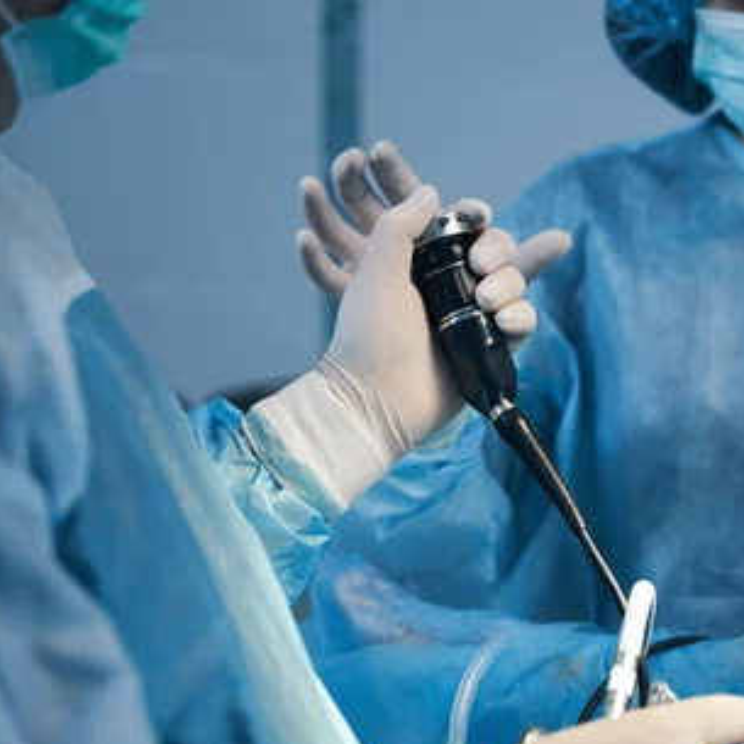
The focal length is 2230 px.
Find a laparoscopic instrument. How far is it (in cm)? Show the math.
Location: (491, 367)
Opposite edges: (423, 235), (623, 611)
Size in pixels = √((623 − 423)² + (611 − 235)²) = 426 px
Actual size ≈ 24.2 cm
Distance from the camera = focal length × actual size / size in pixels = 2230 × 24.2 / 426 = 126.7 cm
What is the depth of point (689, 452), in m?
1.611
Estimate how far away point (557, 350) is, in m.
1.627
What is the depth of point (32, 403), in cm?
92.8
